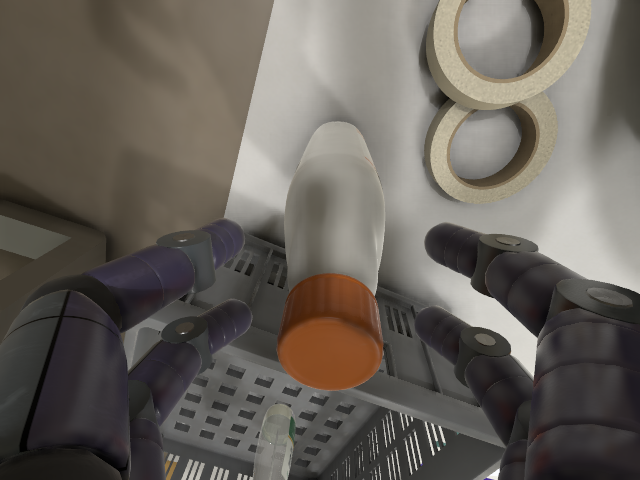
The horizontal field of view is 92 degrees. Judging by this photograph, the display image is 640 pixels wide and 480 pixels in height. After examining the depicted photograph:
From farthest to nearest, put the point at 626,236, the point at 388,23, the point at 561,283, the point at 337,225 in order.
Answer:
the point at 626,236, the point at 388,23, the point at 337,225, the point at 561,283

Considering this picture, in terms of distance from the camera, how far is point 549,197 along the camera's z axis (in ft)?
1.090

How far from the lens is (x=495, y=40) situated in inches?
10.63

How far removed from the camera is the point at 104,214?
1.228 ft

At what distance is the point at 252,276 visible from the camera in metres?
0.311

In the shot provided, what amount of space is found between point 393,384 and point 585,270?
0.294 meters

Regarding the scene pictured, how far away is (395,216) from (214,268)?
10.45 inches

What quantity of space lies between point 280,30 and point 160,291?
0.890 ft

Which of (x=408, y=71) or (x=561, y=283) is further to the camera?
(x=408, y=71)

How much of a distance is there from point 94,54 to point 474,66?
1.172 ft

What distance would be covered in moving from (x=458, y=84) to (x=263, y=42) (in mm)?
176

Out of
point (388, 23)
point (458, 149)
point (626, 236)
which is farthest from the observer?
point (626, 236)

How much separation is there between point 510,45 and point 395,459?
485 mm

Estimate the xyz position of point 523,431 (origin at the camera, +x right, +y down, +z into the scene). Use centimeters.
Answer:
(6.0, 5.6, 9.1)

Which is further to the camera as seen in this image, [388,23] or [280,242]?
[280,242]

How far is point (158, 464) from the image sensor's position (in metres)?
0.087

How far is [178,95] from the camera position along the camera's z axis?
30.7cm

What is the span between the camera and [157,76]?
30.0cm

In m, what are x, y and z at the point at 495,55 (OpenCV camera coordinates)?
(0.157, -0.165, 0.275)

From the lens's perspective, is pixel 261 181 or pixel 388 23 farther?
pixel 261 181

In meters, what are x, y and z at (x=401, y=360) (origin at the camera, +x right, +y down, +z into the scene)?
(0.079, 0.117, 0.298)

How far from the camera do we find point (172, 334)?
13.2 cm

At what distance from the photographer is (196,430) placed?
554mm
